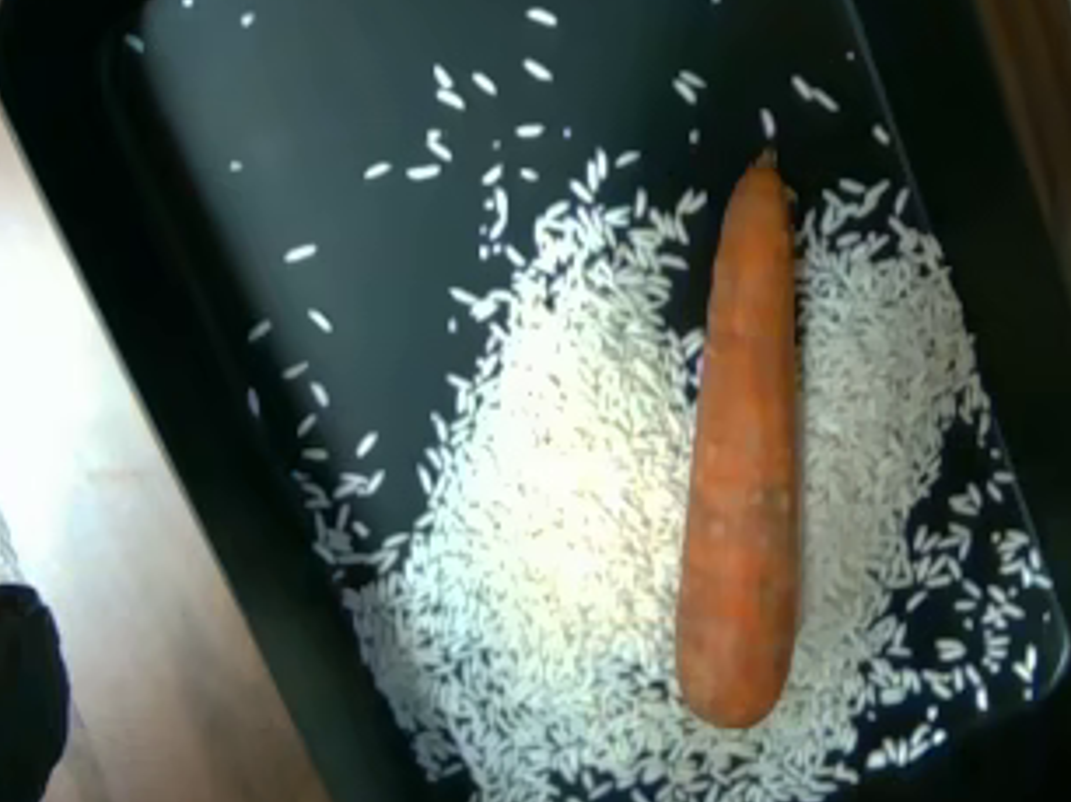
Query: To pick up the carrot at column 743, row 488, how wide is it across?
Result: Somewhere near 2.2 centimeters.
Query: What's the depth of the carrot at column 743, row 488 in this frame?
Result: Somewhere near 25.6 centimeters.
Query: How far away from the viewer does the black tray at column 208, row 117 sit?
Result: The black tray at column 208, row 117 sits about 25.4 centimeters away.
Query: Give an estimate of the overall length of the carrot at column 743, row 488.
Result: 13.1 centimeters end to end.
